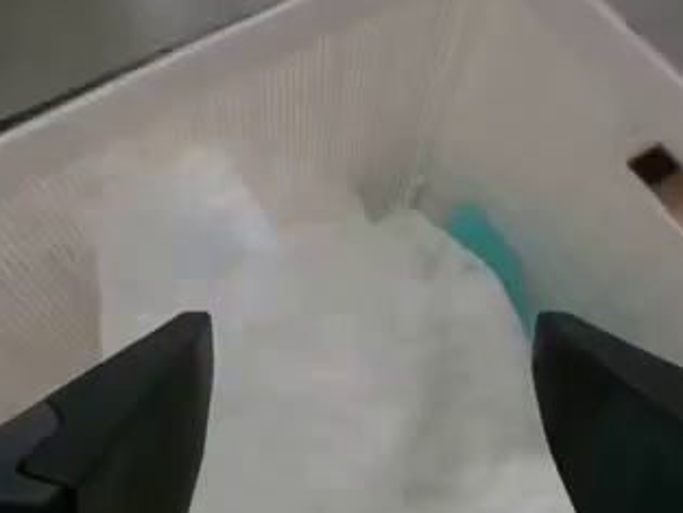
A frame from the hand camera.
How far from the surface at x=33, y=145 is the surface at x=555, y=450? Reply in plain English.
Approximately 21.1 cm.
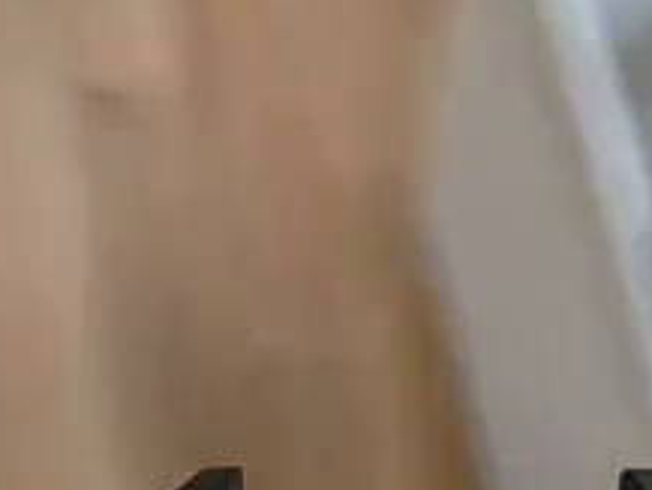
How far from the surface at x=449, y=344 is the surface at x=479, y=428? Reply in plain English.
Approximately 3.2 cm.
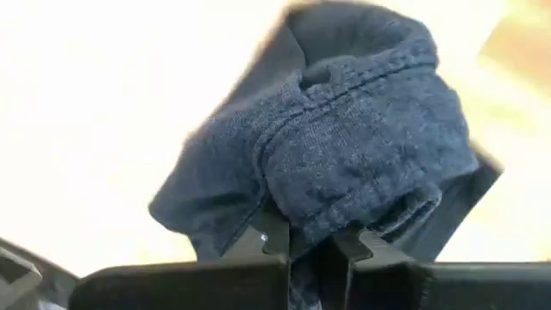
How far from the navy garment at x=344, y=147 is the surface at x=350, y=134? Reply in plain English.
Approximately 0.6 cm.
